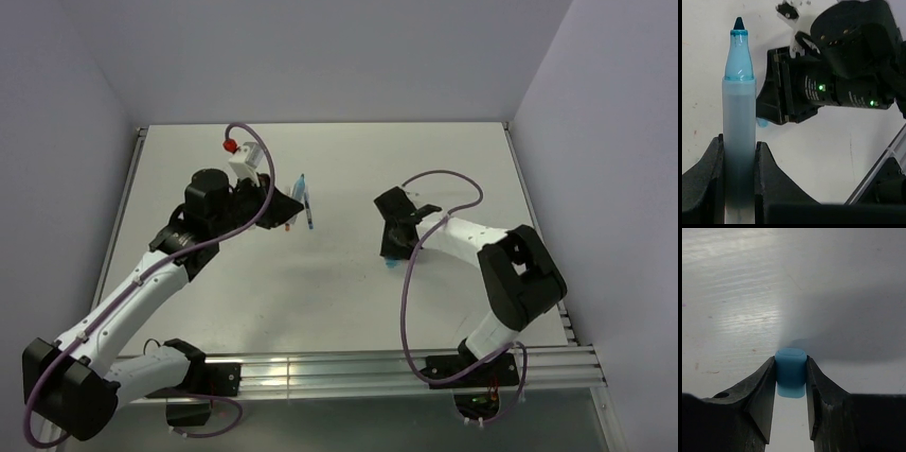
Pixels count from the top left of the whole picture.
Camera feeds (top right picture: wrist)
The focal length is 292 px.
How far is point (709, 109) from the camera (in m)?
0.427
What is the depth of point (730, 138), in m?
0.122
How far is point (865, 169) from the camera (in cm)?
58.6
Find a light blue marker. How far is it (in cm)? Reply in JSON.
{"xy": [739, 103], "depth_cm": 11.8}
